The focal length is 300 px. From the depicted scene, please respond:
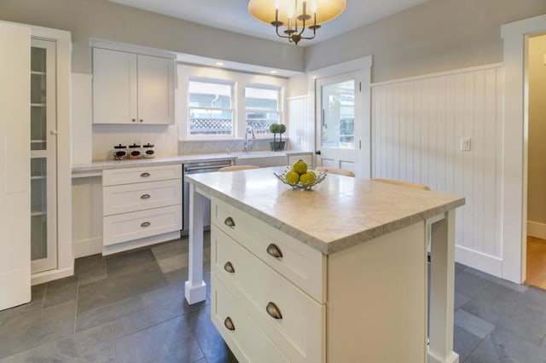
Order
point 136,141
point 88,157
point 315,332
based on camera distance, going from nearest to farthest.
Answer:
point 315,332 → point 88,157 → point 136,141

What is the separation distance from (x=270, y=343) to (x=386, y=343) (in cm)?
46

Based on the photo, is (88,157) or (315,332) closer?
(315,332)

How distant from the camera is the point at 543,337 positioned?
6.08 feet

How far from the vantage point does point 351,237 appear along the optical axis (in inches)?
37.3

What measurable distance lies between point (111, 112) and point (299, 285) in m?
3.15

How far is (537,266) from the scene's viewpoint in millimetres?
2832

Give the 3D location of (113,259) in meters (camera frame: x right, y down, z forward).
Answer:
(-1.64, 0.80, 3.05)

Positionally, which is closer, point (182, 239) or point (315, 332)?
point (315, 332)

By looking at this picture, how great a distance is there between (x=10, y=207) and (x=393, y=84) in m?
3.72

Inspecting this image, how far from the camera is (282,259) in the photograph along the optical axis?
3.71ft

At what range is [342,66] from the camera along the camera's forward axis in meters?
3.98

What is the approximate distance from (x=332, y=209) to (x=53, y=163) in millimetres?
2533

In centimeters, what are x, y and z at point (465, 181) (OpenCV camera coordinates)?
(182, 0, 283)

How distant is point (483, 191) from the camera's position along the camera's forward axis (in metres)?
2.71

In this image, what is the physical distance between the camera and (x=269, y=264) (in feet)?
4.02

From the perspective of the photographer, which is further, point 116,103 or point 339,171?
point 116,103

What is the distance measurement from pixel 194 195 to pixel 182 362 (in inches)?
40.7

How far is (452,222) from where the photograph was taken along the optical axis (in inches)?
57.6

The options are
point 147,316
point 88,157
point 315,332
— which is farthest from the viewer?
point 88,157

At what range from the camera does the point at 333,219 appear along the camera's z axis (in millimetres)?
1120

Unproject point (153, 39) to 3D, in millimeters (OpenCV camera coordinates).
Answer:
(-1351, -1601, 3365)

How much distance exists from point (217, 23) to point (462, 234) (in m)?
3.58
